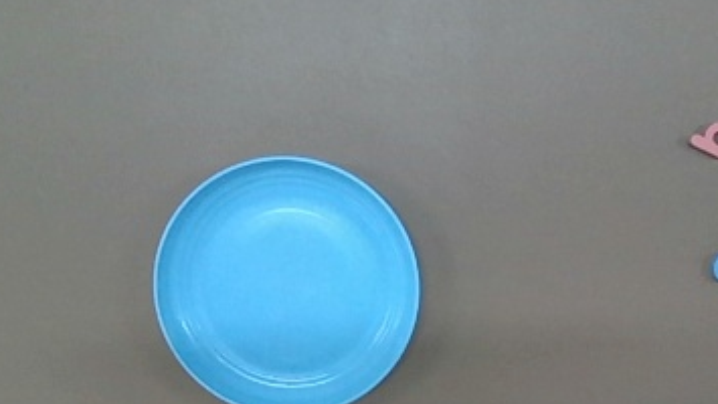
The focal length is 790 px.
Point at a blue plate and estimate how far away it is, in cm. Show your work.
Position in the image: (286, 273)
Edge pixels: (154, 286), (419, 286)
Size in pixels = 419 - 154 = 265 px
Actual size ~ 19.8 cm
Distance from the camera = focal length * actual size / size in pixels = 790 * 19.8 / 265 = 59.0 cm
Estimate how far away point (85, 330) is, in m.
0.612
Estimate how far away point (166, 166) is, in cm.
58.7
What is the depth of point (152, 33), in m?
0.567
